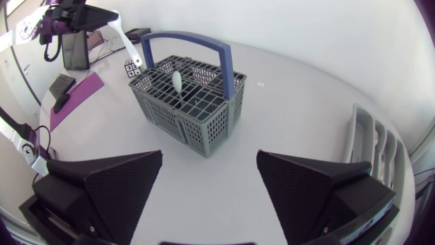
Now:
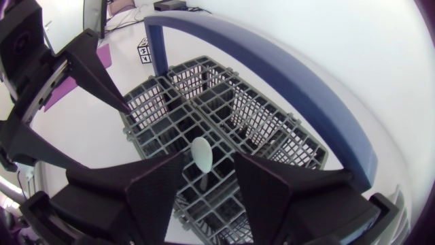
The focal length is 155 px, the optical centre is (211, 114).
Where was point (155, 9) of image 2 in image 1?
[128, 38]
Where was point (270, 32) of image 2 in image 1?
[219, 36]
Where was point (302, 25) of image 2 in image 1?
[240, 23]
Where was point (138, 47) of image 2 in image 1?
[125, 66]
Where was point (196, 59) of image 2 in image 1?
[168, 57]
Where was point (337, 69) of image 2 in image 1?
[275, 46]
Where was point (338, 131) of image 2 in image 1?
[205, 41]
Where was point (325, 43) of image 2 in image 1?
[260, 30]
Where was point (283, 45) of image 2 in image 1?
[230, 43]
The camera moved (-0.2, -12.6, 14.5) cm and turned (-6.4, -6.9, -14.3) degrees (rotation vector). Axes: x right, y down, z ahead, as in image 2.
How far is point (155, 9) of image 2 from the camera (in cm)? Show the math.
In image 1: (128, 38)
Lens distortion: too large to triangulate
Depth by eye ≈ 81.5 cm
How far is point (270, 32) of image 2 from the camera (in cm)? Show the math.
In image 1: (219, 36)
Lens distortion: too large to triangulate
Depth by eye ≈ 53.6 cm
